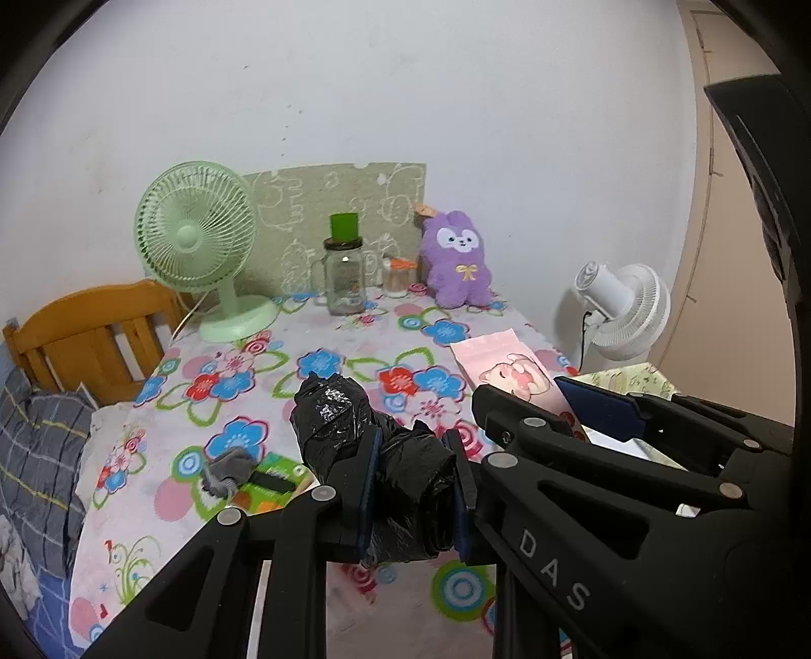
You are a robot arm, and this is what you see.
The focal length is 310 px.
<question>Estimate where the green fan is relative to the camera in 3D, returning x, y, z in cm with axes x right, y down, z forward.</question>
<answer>(-30.8, -16.8, 35.1)</answer>
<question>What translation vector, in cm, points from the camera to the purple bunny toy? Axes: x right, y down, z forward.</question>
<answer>(9.8, -17.7, 59.1)</answer>
